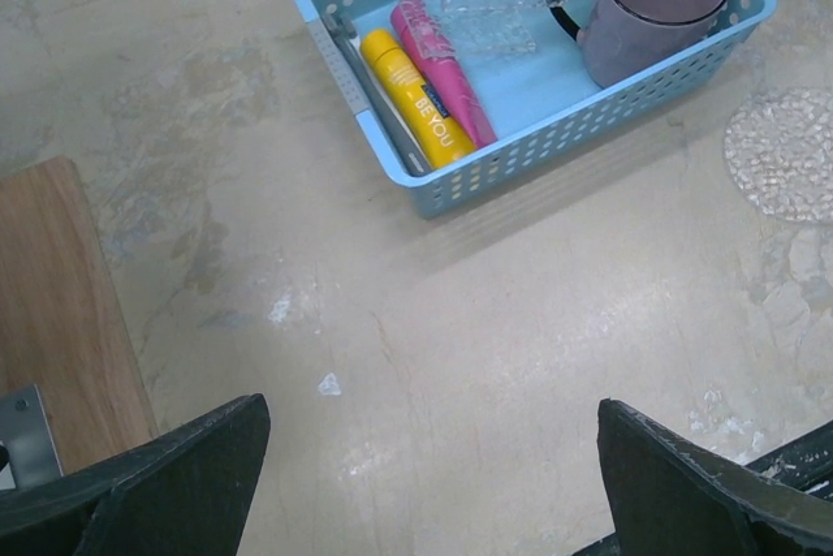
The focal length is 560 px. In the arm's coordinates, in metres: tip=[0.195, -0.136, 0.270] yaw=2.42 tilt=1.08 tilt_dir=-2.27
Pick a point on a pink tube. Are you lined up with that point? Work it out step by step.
Pink tube: pixel (441, 70)
Where the gripper would land if lowered straight down: (459, 436)
Gap right in the picture ≈ -0.014 m
Gap up in the picture ≈ 0.272 m
Picture right, in the arm's axes = (cos(yaw), sin(yaw)) = (cos(2.42), sin(2.42)) = (-0.751, 0.661)
Picture up, in the arm's axes = (-sin(yaw), cos(yaw)) = (-0.661, -0.751)
Move = gap right × picture right + gap up × picture up = -0.014 × (-0.751, 0.661) + 0.272 × (-0.661, -0.751) = (-0.169, -0.214) m
Target = tip + move = (0.195, -0.136) + (-0.169, -0.214) = (0.026, -0.350) m
Distance to move = √((-0.169)² + (-0.214)²) = 0.273 m
Lined up (within 0.02 m)? 0.273 ≥ 0.02, so no
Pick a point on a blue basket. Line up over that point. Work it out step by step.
Blue basket: pixel (583, 111)
Where the gripper would land if lowered straight down: (459, 436)
Gap right in the picture ≈ 0.087 m
Gap up in the picture ≈ 0.216 m
Picture right, in the arm's axes = (cos(yaw), sin(yaw)) = (cos(2.42), sin(2.42)) = (-0.751, 0.661)
Picture up, in the arm's axes = (-sin(yaw), cos(yaw)) = (-0.661, -0.751)
Move = gap right × picture right + gap up × picture up = 0.087 × (-0.751, 0.661) + 0.216 × (-0.661, -0.751) = (-0.208, -0.105) m
Target = tip + move = (0.195, -0.136) + (-0.208, -0.105) = (-0.013, -0.241) m
Distance to move = √((-0.208)² + (-0.105)²) = 0.233 m
Lined up already (within 0.02 m)? 0.233 ≥ 0.02, so no
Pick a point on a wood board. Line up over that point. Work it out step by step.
Wood board: pixel (12, 324)
Where the gripper would land if lowered straight down: (459, 436)
Gap right in the picture ≈ -0.333 m
Gap up in the picture ≈ 0.077 m
Picture right, in the arm's axes = (cos(yaw), sin(yaw)) = (cos(2.42), sin(2.42)) = (-0.751, 0.661)
Picture up, in the arm's axes = (-sin(yaw), cos(yaw)) = (-0.661, -0.751)
Move = gap right × picture right + gap up × picture up = -0.333 × (-0.751, 0.661) + 0.077 × (-0.661, -0.751) = (0.199, -0.278) m
Target = tip + move = (0.195, -0.136) + (0.199, -0.278) = (0.394, -0.414) m
Distance to move = √(0.199² + (-0.278)²) = 0.342 m
Lined up already (within 0.02 m)? 0.342 ≥ 0.02, so no
